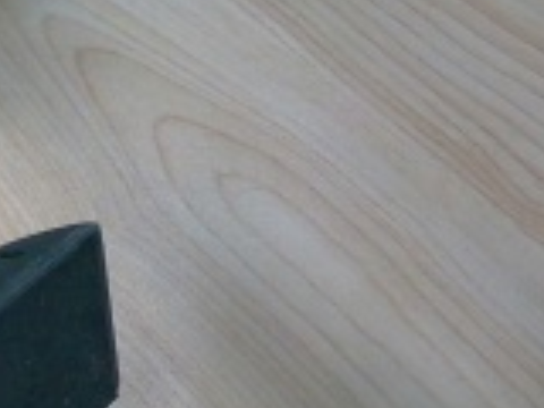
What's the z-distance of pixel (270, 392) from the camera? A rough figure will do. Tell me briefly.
Pixel (270, 392) sits about 0.21 m away.
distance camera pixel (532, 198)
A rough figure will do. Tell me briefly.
Pixel (532, 198) sits about 0.28 m away.
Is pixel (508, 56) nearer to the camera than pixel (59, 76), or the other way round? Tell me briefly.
The closer one is pixel (59, 76).
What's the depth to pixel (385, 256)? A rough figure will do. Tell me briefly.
I'd estimate 0.25 m.
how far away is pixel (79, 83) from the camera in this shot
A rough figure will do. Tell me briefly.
About 0.29 m from the camera.
